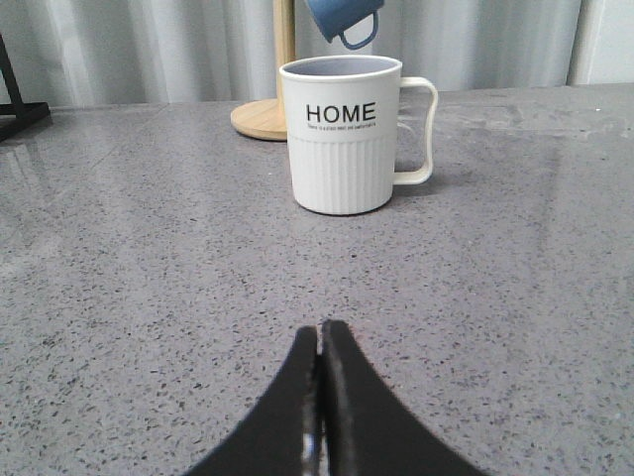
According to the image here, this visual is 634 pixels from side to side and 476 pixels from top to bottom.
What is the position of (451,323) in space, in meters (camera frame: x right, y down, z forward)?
(0.062, 0.046, 0.233)

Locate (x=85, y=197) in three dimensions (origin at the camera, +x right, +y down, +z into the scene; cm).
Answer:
(-18.7, -2.4, 38.9)

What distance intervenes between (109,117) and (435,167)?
427 mm

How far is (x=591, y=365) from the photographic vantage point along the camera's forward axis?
205 mm

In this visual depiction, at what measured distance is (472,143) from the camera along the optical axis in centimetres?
46.8

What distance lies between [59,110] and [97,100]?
54 mm

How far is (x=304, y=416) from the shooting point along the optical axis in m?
0.077

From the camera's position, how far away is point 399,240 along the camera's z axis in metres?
0.306

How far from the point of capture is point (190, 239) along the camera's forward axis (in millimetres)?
319

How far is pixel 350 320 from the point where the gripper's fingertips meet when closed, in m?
0.122

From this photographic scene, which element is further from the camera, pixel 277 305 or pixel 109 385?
pixel 277 305

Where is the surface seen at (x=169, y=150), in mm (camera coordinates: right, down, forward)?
(-151, -77, 487)

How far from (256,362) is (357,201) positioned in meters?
0.153

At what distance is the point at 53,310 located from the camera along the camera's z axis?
10.05 inches

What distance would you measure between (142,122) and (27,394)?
1.456 ft

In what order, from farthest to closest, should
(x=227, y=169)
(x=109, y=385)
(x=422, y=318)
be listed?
(x=227, y=169), (x=422, y=318), (x=109, y=385)

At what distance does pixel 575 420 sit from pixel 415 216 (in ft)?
0.576

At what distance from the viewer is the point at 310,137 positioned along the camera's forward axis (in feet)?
1.030

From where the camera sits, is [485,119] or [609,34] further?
[609,34]

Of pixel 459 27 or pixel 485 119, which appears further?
pixel 459 27

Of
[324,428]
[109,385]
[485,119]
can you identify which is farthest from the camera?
[485,119]

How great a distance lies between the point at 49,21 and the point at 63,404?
626mm

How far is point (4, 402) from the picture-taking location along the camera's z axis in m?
0.200

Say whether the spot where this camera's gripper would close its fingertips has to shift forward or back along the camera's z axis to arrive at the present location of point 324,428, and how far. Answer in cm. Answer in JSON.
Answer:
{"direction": "back", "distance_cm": 2.0}

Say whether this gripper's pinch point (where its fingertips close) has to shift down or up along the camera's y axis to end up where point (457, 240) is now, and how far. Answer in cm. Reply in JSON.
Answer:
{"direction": "up", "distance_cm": 2.4}

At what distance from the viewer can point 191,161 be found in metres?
0.457

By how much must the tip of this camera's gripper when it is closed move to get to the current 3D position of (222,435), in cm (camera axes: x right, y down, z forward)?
(-3.7, 4.5, 6.4)
